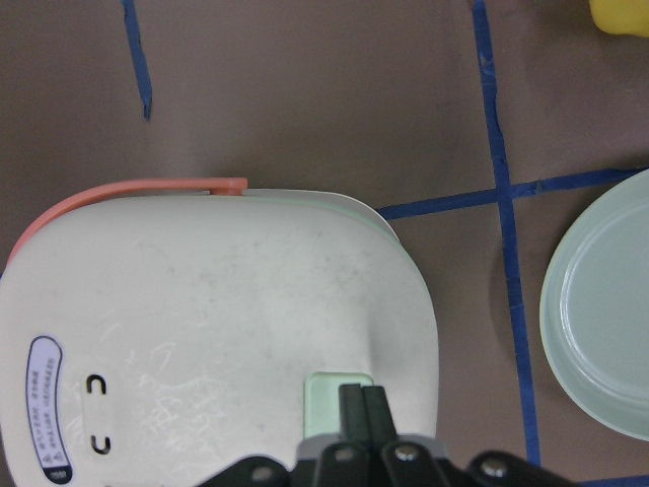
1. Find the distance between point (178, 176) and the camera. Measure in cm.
35.4 cm
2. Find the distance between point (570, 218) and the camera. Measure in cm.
33.5 cm
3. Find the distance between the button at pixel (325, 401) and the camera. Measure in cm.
17.4 cm
